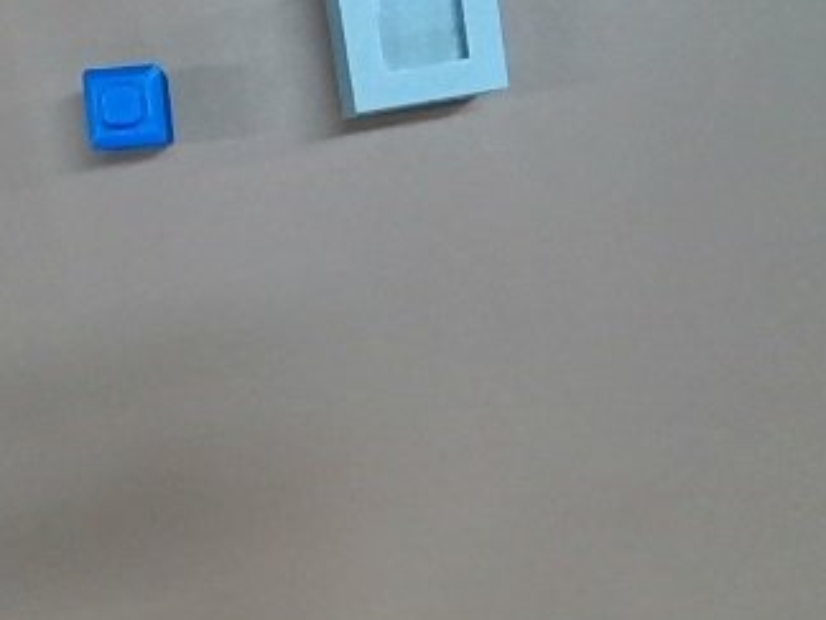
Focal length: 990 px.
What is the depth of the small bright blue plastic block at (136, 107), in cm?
56.6
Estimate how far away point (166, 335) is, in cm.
66.0
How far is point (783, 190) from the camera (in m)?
0.656
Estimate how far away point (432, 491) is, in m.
0.677
